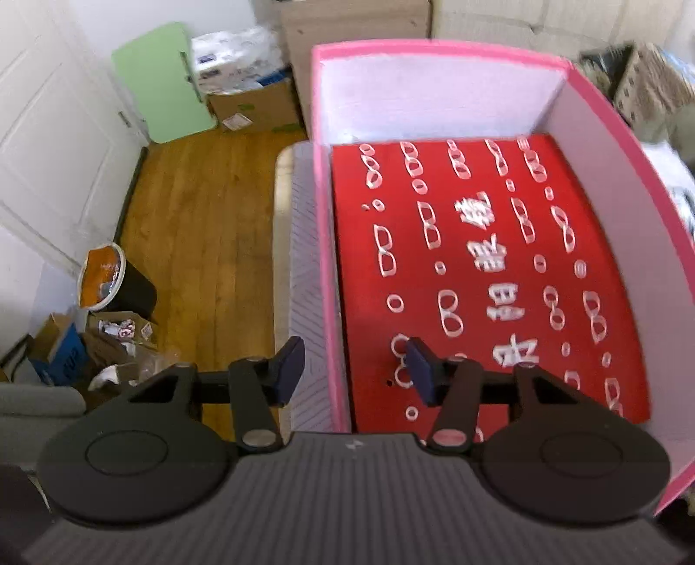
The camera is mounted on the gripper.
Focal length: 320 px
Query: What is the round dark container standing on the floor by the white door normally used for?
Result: Holding trash
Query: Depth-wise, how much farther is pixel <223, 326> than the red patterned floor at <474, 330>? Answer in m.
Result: Just about 0.756 metres.
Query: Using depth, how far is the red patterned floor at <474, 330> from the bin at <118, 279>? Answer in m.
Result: The distance is about 0.951 metres.
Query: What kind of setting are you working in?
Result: You are in an indoor room with a wooden floor.
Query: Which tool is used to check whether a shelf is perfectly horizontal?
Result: A spirit level
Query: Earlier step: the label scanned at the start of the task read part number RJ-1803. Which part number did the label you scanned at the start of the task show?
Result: RJ-1803
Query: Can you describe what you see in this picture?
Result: Your black gripper is over a white, pink-edged open box with a red patterned bottom, beside a wooden floor with cardboard boxes and other household clutter.
